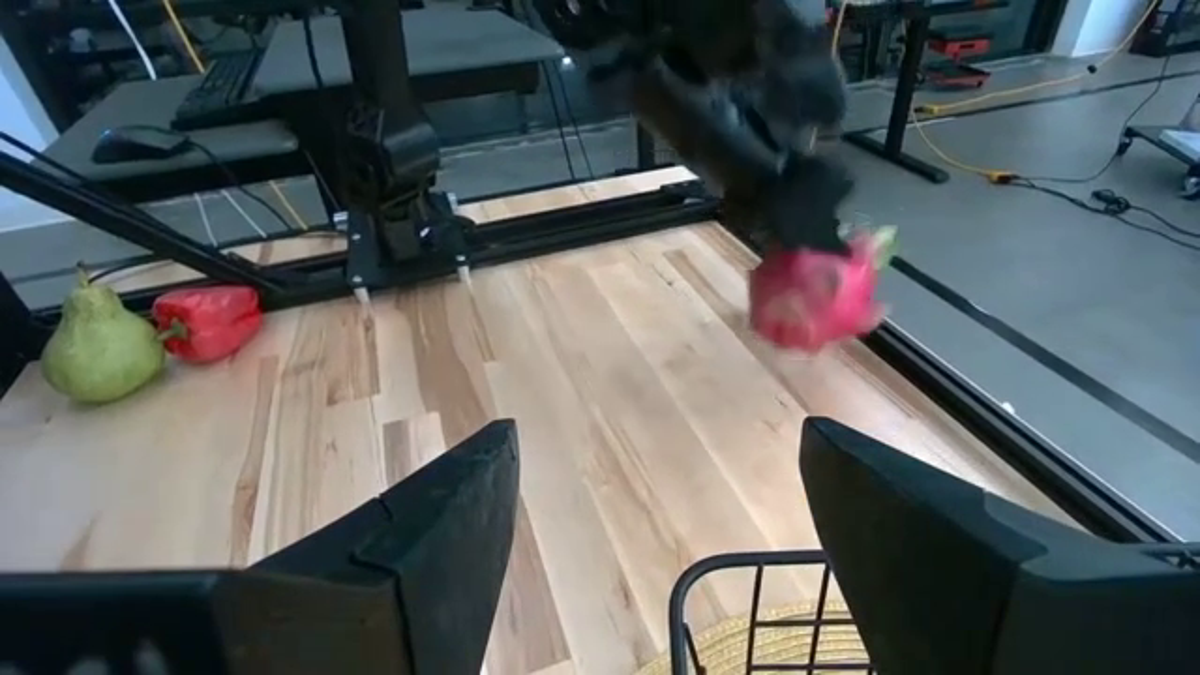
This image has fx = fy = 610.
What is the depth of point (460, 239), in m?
0.67
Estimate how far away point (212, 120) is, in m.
0.93
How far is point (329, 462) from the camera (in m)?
0.44
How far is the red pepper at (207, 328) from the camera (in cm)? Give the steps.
Actual size ~ 6.3 cm
Edges: (204, 289), (211, 360)
Size in the image = sqrt((211 - 204)**2 + (360 - 289)**2) = 71 px
Distance from the camera = focal length * actual size / size in the image = 610 * 6.3 / 71 = 54.1 cm
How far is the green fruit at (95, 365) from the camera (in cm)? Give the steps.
Actual size ~ 8.0 cm
Edges: (76, 399), (127, 310)
Size in the image = sqrt((127 - 76)**2 + (399 - 310)**2) = 103 px
Distance from the camera = focal length * actual size / size in the image = 610 * 8.0 / 103 = 47.4 cm
